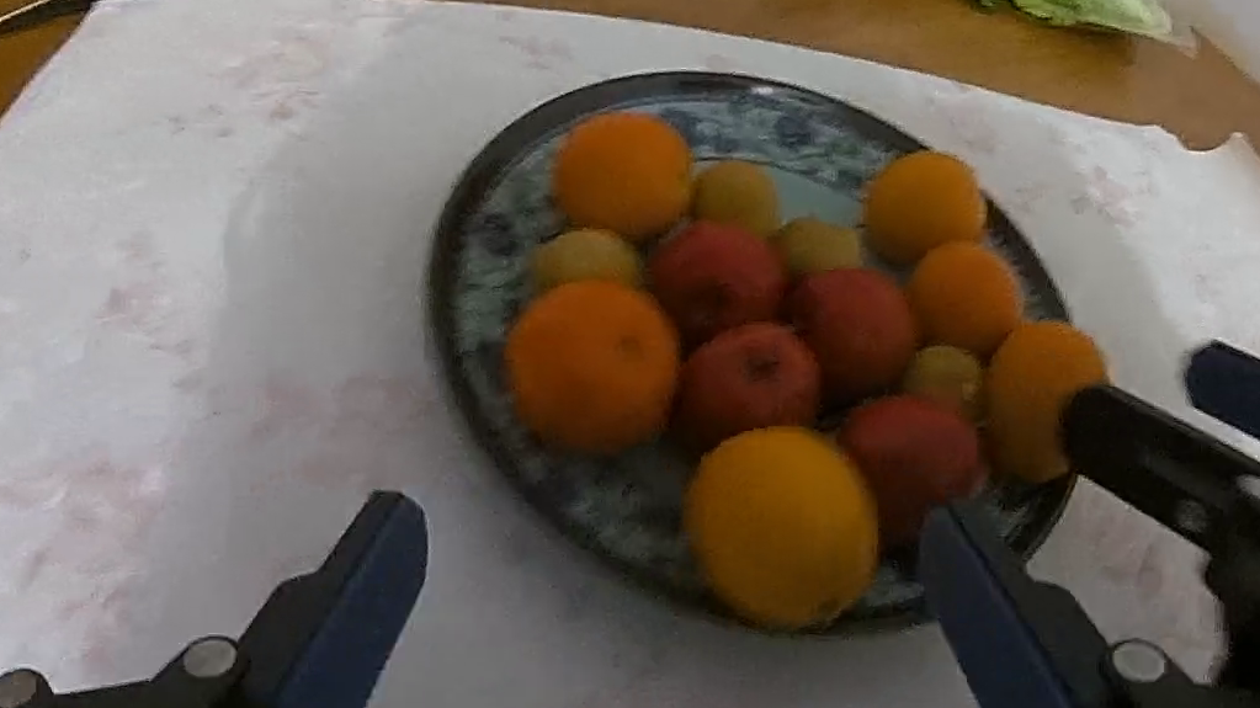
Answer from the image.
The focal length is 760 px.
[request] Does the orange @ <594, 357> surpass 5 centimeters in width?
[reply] no
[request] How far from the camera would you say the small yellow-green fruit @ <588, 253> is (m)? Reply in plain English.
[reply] The z-distance from the camera to the small yellow-green fruit @ <588, 253> is 0.173 meters.
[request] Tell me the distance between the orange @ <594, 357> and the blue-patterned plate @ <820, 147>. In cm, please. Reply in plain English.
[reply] The vector from the orange @ <594, 357> to the blue-patterned plate @ <820, 147> has a length of 13.2 centimeters.
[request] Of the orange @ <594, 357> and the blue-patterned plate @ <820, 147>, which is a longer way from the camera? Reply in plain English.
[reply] As for the orange @ <594, 357> and the blue-patterned plate @ <820, 147>, the farther away is the blue-patterned plate.
